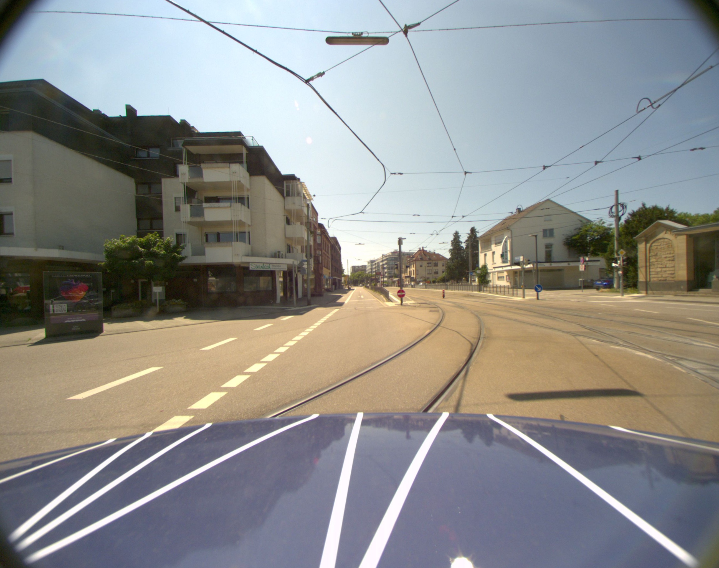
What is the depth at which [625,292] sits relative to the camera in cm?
2000

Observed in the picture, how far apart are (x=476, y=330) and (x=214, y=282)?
19.1 meters

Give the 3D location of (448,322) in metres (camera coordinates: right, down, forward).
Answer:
(3.26, 1.34, 9.35)

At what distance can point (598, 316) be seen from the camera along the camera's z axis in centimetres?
956

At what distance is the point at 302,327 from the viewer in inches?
418

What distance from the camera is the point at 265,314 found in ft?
51.0

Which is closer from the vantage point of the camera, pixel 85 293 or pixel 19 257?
pixel 85 293

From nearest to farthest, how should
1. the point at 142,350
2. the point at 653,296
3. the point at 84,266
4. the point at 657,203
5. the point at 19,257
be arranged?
the point at 142,350
the point at 19,257
the point at 84,266
the point at 653,296
the point at 657,203

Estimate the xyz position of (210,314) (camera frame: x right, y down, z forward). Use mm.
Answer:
(-9124, 1691, 15265)

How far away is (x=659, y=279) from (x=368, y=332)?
23.9m

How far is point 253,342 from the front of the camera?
7.92m

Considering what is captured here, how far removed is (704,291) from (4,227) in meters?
41.1

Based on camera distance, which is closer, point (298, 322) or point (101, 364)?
point (101, 364)

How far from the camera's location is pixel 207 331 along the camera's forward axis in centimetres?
1043

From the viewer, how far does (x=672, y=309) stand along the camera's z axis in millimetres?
10432

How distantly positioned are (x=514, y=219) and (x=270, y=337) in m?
44.7

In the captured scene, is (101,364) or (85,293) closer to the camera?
(101,364)

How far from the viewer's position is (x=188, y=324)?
1204 centimetres

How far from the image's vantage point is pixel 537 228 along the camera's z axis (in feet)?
131

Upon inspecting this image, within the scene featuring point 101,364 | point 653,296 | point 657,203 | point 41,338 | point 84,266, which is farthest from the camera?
point 657,203

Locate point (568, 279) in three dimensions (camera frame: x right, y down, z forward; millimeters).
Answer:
(28528, -1067, 34724)

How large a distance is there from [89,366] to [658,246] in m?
31.2

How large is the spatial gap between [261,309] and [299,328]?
29.6 feet
